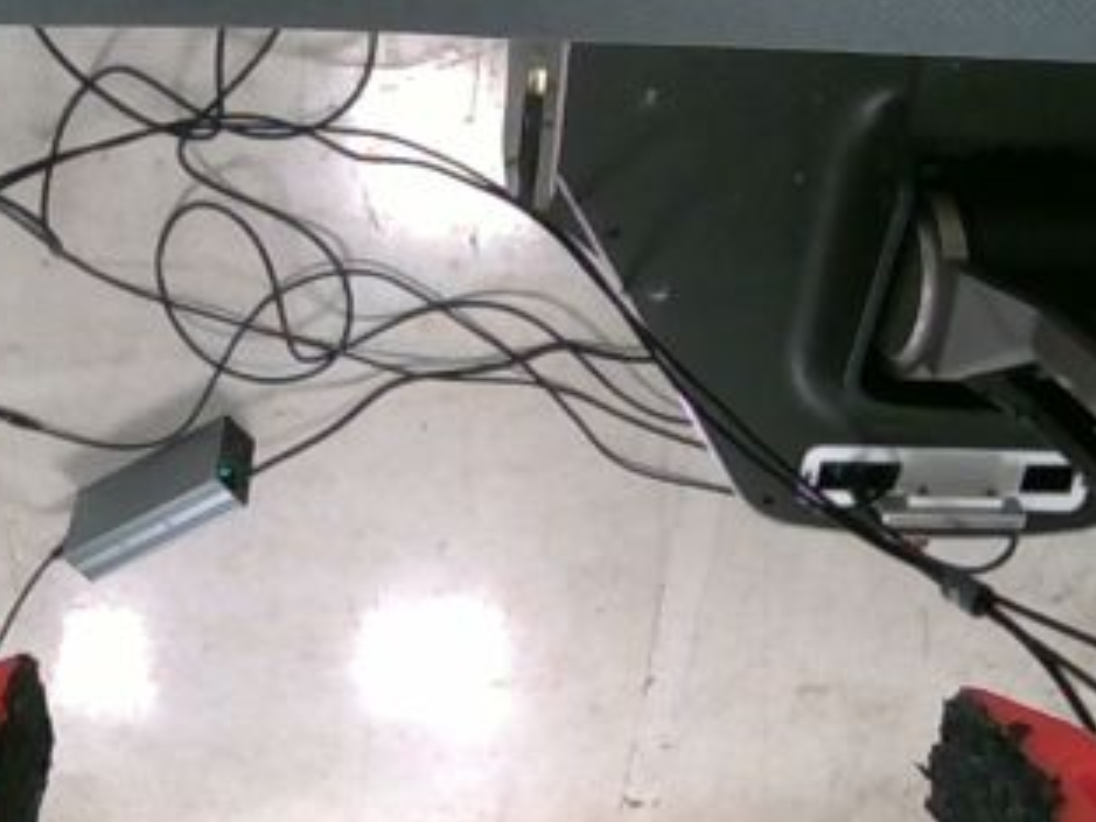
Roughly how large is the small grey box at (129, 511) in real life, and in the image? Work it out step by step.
Real size ~ 22.2 cm
Opposite edges: (61, 547), (254, 448)
Apparent size = sqrt((254 - 61)**2 + (547 - 448)**2) = 217 px
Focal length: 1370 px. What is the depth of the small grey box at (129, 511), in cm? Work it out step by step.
Distance from the camera = focal length * real size / apparent size = 1370 * 22.2 / 217 = 140.2 cm
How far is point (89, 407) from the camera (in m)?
1.407
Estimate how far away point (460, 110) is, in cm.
118.1
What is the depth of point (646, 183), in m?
0.887
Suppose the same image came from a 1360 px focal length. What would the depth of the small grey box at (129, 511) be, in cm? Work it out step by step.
Distance from the camera = focal length * real size / apparent size = 1360 * 22.2 / 217 = 139.1 cm
